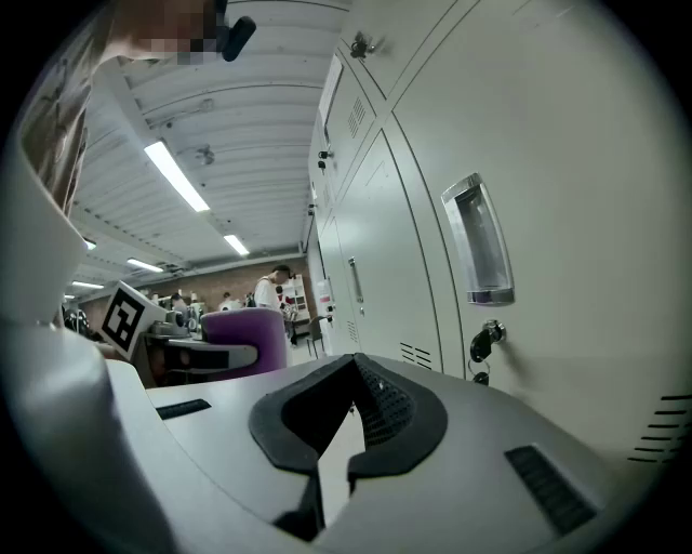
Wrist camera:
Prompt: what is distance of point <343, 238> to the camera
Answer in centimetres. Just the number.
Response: 42

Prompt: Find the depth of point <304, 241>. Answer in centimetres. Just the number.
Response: 416

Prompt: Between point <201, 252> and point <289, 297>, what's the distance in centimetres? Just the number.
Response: 256

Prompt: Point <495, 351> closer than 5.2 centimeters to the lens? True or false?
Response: False.

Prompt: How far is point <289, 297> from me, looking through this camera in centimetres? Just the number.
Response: 409

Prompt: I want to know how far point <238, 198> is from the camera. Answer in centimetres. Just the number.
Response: 213

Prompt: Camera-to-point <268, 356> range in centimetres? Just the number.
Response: 18

